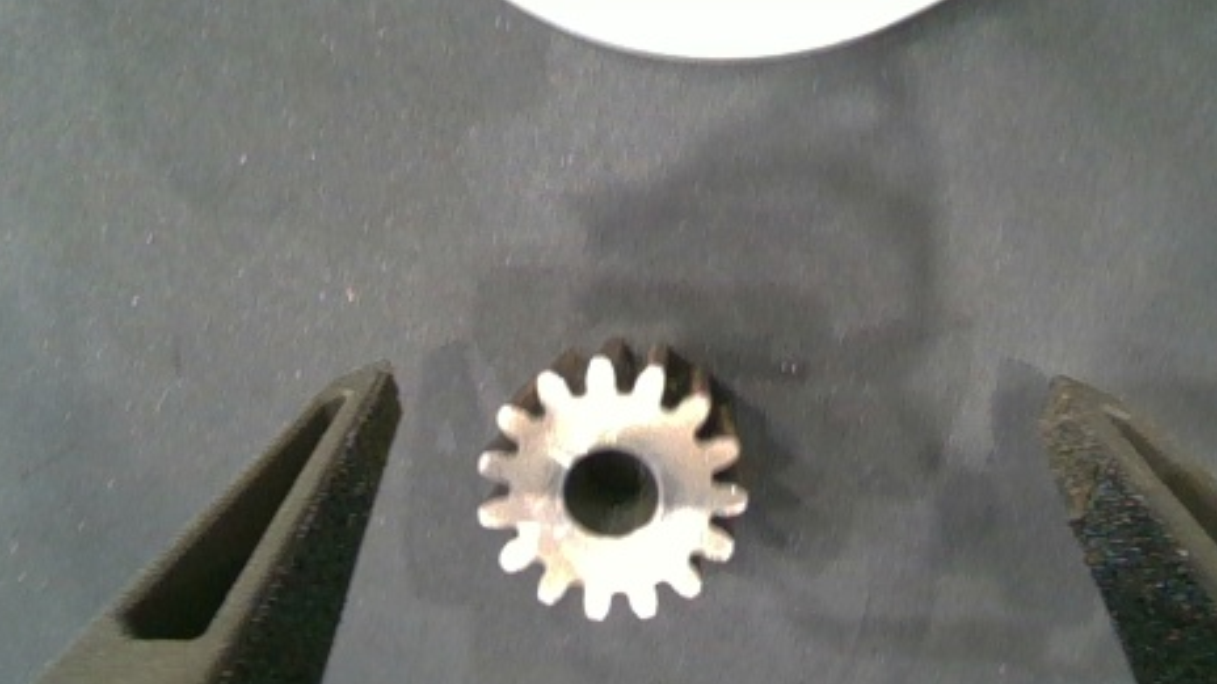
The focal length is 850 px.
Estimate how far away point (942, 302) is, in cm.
14.6
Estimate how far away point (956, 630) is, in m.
0.160
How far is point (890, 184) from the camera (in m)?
0.142
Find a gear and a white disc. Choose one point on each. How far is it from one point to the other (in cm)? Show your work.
Gear: at (615, 452), depth: about 13.9 cm
White disc: at (685, 3), depth: about 13.2 cm
Difference in the image plane: about 7.1 cm
Depth difference = 13.9 - 13.2 = 0.7 cm
Straight-line distance = sqrt(difference in the image plane^2 + depth difference^2) = sqrt(7.1^2 + 0.7^2) = 7.1 cm
